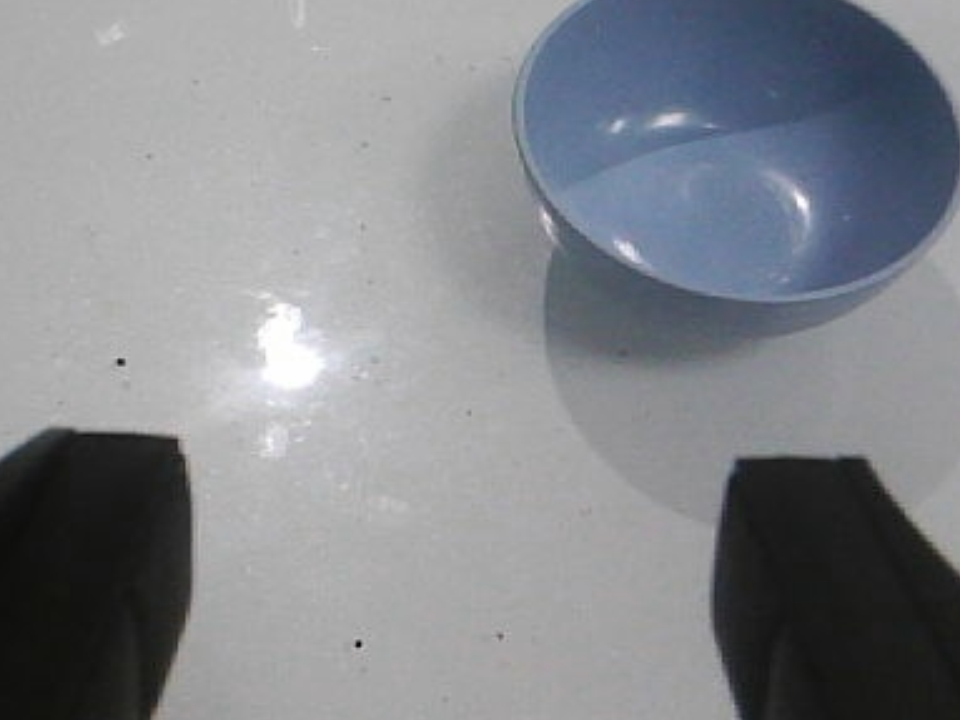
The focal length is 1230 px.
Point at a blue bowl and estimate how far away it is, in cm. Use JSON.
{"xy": [735, 139], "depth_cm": 43.1}
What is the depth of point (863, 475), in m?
0.11
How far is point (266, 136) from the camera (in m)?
0.44
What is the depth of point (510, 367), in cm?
38.1
